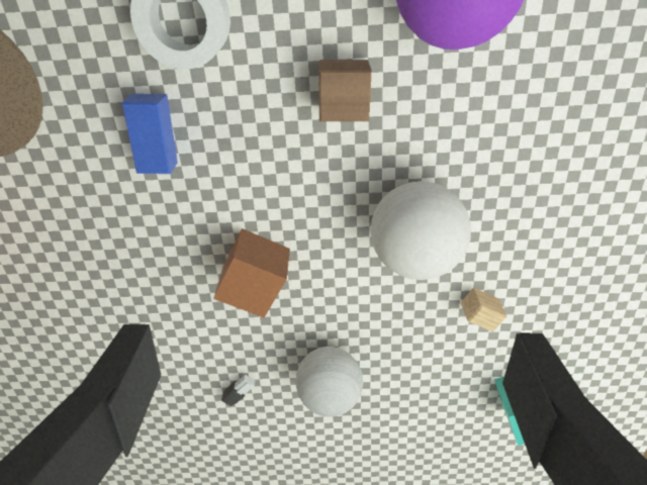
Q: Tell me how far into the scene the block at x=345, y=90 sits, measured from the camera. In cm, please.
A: Approximately 28.4 cm
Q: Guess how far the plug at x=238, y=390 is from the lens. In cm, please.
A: Approximately 44.4 cm
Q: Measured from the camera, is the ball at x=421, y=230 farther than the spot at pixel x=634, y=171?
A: No
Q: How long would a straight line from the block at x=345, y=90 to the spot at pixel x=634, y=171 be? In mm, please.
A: Approximately 216 mm
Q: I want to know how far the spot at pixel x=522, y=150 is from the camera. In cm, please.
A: Approximately 33.5 cm
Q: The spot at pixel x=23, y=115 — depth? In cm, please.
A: Approximately 31.8 cm
